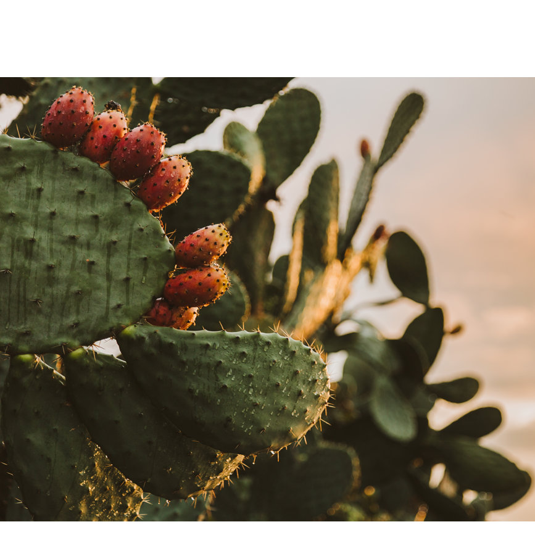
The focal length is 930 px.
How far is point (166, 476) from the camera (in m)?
1.117
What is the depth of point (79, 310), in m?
1.078
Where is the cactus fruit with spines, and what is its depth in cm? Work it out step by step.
Position in the image: (68, 118)
Endpoints: (50, 143), (87, 91)
Apparent size = √((87 - 50)² + (143 - 91)²) = 64 px
True size ≈ 7.6 cm
Distance = focal length × true size / apparent size = 930 × 7.6 / 64 = 110.4 cm
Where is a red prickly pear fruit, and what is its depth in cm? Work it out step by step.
Position in the image: (197, 286)
Endpoints: (164, 296), (228, 277)
Apparent size = √((228 - 164)² + (296 - 277)²) = 67 px
True size ≈ 8.0 cm
Distance = focal length × true size / apparent size = 930 × 8.0 / 67 = 111.0 cm
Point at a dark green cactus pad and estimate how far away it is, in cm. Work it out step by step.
Position in the image: (229, 384)
Endpoints: (123, 355), (323, 408)
Apparent size = √((323 - 123)² + (408 - 355)²) = 207 px
True size ≈ 24.0 cm
Distance = focal length × true size / apparent size = 930 × 24.0 / 207 = 107.8 cm
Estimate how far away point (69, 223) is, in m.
1.089
